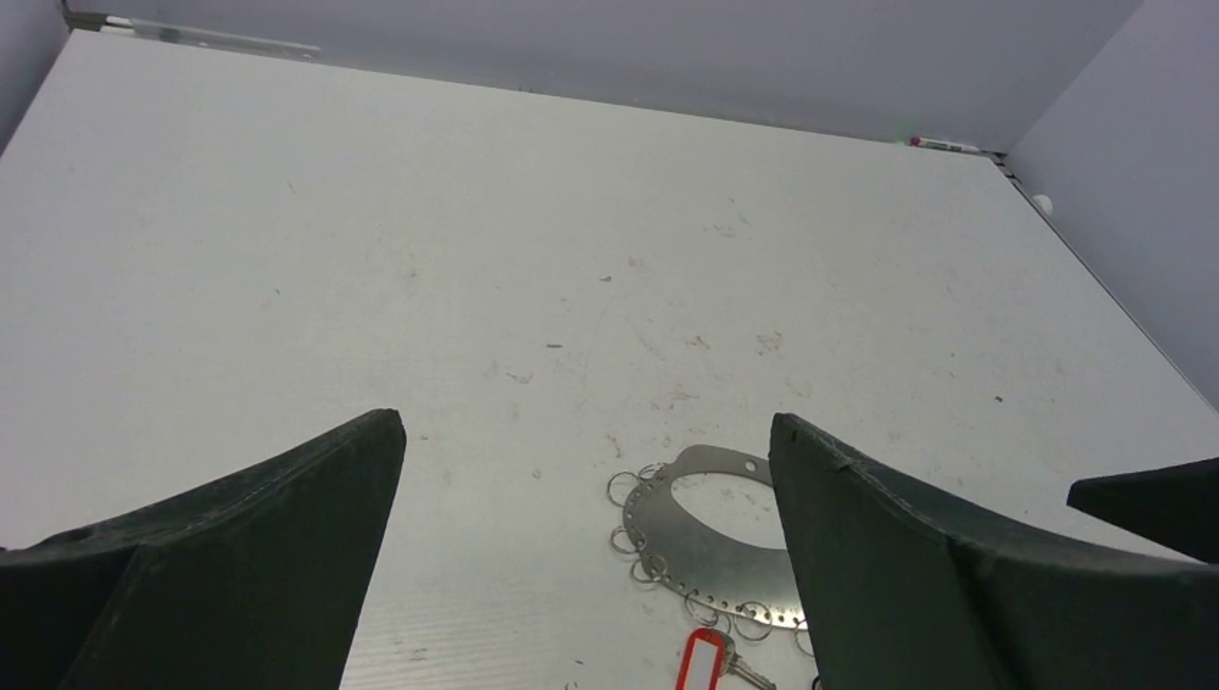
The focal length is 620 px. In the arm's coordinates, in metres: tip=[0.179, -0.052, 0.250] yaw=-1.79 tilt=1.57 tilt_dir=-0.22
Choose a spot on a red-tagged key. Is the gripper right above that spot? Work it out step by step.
Red-tagged key: pixel (705, 646)
Going straight down, the gripper lands at: (476, 659)
Error right in the picture ≈ 0.133 m
Error up in the picture ≈ 0.017 m
Picture right, in the arm's axes = (cos(yaw), sin(yaw)) = (cos(-1.79), sin(-1.79)) = (-0.217, -0.976)
Picture up, in the arm's axes = (-sin(yaw), cos(yaw)) = (0.976, -0.217)
Move = error right * picture right + error up * picture up = 0.133 * (-0.217, -0.976) + 0.017 * (0.976, -0.217) = (-0.012, -0.133) m
New position = tip + move = (0.179, -0.052) + (-0.012, -0.133) = (0.167, -0.185) m
Length of the move = sqrt((-0.012)^2 + (-0.133)^2) = 0.134 m
Lined up (within 0.02 m)? 0.134 >= 0.02, so no
